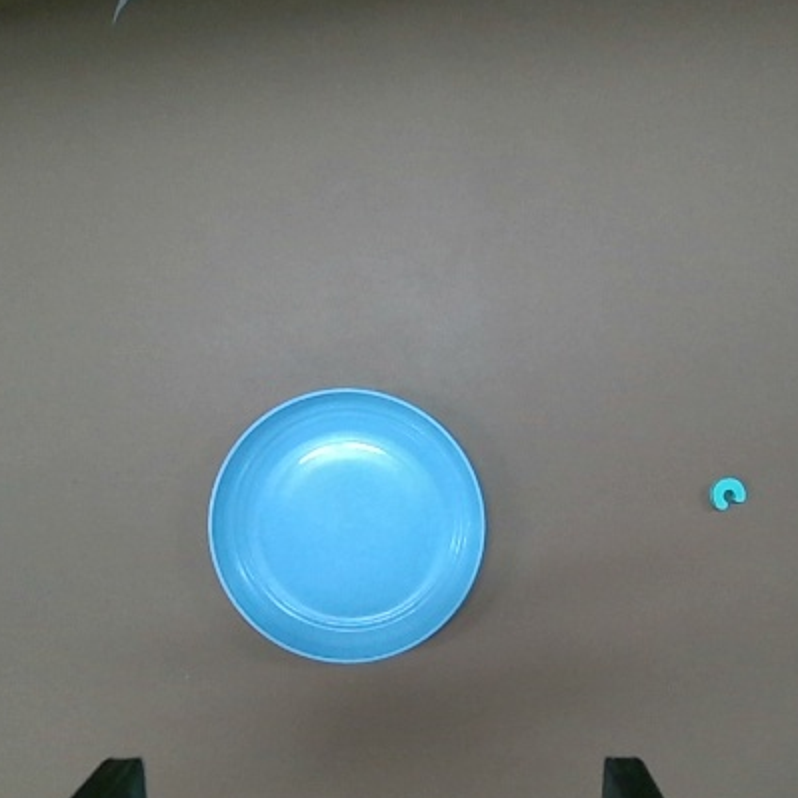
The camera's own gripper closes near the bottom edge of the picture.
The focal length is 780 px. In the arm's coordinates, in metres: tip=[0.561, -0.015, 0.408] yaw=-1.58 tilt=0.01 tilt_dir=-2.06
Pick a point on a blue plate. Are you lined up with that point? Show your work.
Blue plate: pixel (347, 521)
Where the gripper would land: (409, 514)
Gap right in the picture ≈ -0.047 m
Gap up in the picture ≈ -0.004 m
Picture right, in the arm's axes = (cos(yaw), sin(yaw)) = (cos(-1.58), sin(-1.58)) = (-0.009, -1.000)
Picture up, in the arm's axes = (-sin(yaw), cos(yaw)) = (1.000, -0.009)
Move = gap right * picture right + gap up * picture up = -0.047 * (-0.009, -1.000) + (-0.004) * (1.000, -0.009) = (-0.004, 0.047) m
New position = tip + move = (0.561, -0.015) + (-0.004, 0.047) = (0.557, 0.032) m
Length of the move = sqrt((-0.004)^2 + 0.047^2) = 0.047 m
Lined up (within 0.02 m)? 0.047 >= 0.02, so no
